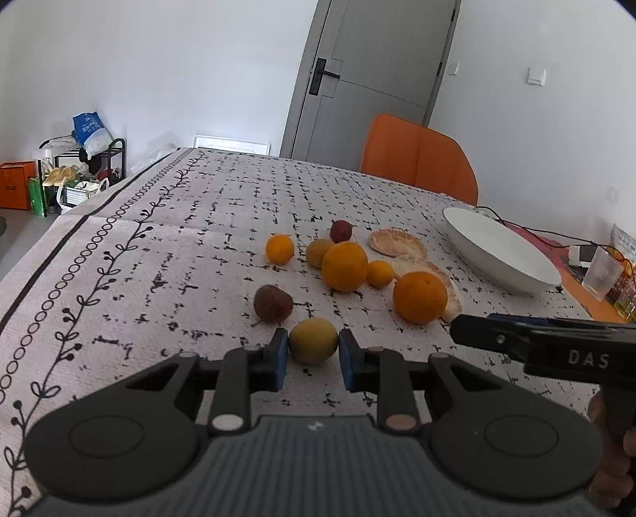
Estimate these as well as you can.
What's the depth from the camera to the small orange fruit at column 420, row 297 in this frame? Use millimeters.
about 207 mm

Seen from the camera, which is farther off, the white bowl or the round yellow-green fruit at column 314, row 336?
the white bowl

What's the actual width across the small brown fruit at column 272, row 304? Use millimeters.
about 25 mm

